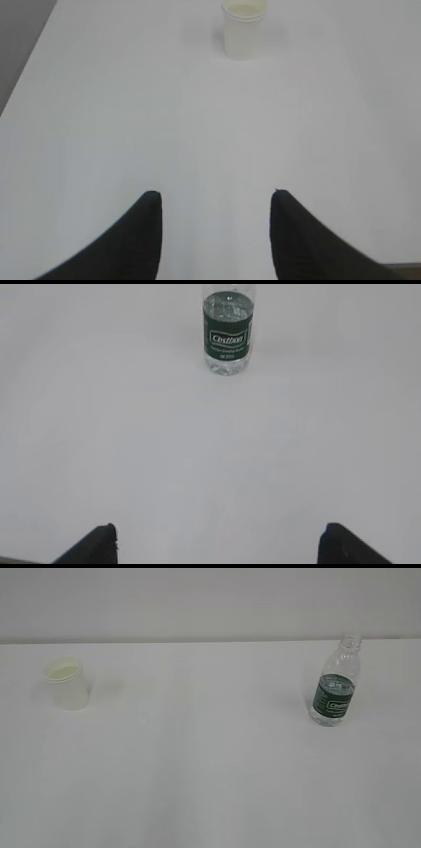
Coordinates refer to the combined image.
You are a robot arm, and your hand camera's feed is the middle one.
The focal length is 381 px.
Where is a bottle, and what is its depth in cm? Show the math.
Position in the image: (229, 331)
Edges: (203, 329), (251, 329)
Span in the image = 251 − 203 = 48 px
Real span ≈ 5.3 cm
Distance from the camera = focal length × real span ÷ span in the image = 381 × 5.3 ÷ 48 = 42.1 cm
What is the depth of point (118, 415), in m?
0.435
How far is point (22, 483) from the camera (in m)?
0.384
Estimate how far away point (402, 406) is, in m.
0.441
